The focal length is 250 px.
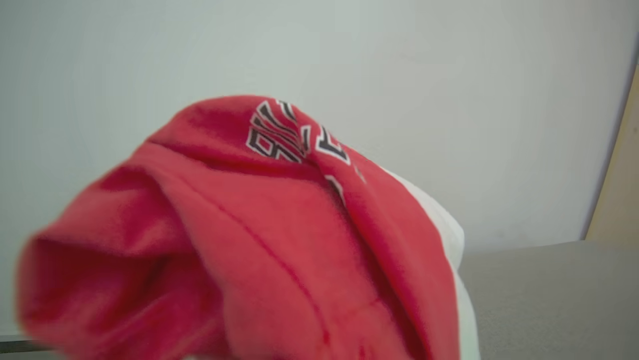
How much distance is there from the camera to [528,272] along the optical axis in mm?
445

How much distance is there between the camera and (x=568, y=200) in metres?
0.930

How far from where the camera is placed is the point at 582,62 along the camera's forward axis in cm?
75.4

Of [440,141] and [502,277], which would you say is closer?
[502,277]

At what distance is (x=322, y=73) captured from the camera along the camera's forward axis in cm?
61.6

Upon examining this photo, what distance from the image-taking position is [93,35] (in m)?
0.496

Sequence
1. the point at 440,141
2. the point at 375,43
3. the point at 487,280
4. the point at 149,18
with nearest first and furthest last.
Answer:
the point at 487,280, the point at 149,18, the point at 375,43, the point at 440,141

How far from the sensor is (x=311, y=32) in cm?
58.7

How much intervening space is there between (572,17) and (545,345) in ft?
3.279

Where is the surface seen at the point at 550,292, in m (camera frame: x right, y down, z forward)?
(0.379, 0.152, 0.384)

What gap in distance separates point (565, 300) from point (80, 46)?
3.401 ft

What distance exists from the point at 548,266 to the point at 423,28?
24.95 inches

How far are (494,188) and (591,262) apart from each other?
0.392 meters

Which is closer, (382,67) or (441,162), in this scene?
(382,67)

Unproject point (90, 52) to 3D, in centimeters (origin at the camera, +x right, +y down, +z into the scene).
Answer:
(-49.9, -31.9, 50.3)

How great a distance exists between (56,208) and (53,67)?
0.324 metres

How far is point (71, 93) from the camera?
51.5 cm

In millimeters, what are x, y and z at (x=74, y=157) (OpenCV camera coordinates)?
(-576, -99, 550)

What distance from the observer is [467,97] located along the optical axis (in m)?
0.708

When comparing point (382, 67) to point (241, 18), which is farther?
point (382, 67)

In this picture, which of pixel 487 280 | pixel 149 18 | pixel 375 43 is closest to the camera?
pixel 487 280

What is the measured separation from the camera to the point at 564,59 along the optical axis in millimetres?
736

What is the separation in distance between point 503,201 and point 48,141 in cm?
132.0
